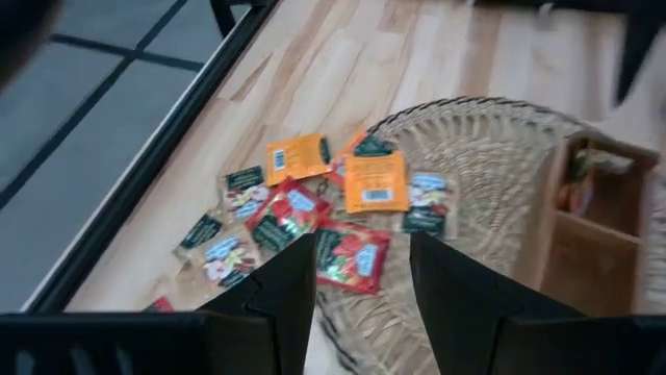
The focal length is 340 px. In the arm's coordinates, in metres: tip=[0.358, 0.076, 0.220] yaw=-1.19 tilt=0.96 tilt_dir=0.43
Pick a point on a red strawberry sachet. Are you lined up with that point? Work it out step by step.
Red strawberry sachet: at (352, 246)
Spot straight below the gripper: (366, 358)
Gap right in the image ≈ -0.008 m
Gap up in the image ≈ 0.100 m
Image right, in the arm's axes = (cos(yaw), sin(yaw)) = (cos(-1.19), sin(-1.19)) = (0.372, -0.928)
Image up, in the arm's axes = (-sin(yaw), cos(yaw)) = (0.928, 0.372)
Move = gap right * image right + gap up * image up = -0.008 * (0.372, -0.928) + 0.100 * (0.928, 0.372) = (0.090, 0.045) m
Target = tip + move = (0.358, 0.076) + (0.090, 0.045) = (0.448, 0.121) m
Distance to move = sqrt(0.090^2 + 0.045^2) = 0.101 m
Lined up (within 0.02 m)? 0.101 >= 0.02, so no
